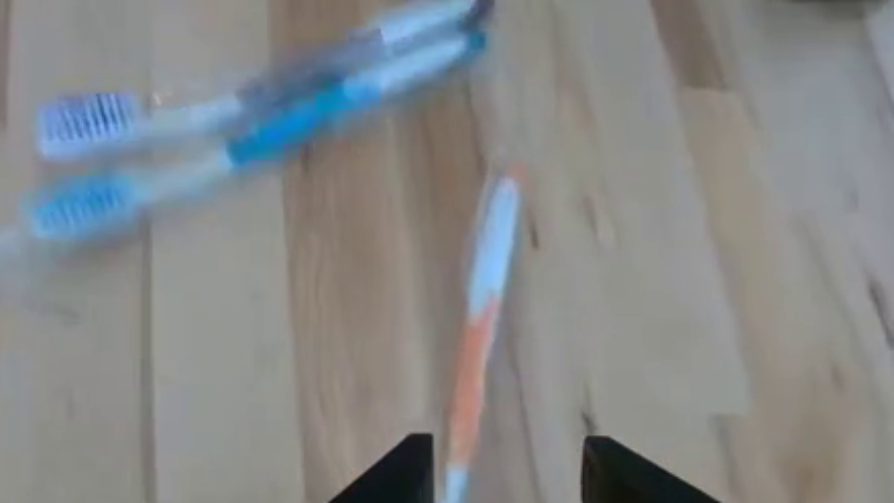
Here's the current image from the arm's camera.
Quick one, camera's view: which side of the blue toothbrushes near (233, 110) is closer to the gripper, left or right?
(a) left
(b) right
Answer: b
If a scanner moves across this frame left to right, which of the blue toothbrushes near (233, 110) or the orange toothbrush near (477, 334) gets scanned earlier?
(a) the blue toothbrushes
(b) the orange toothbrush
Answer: a
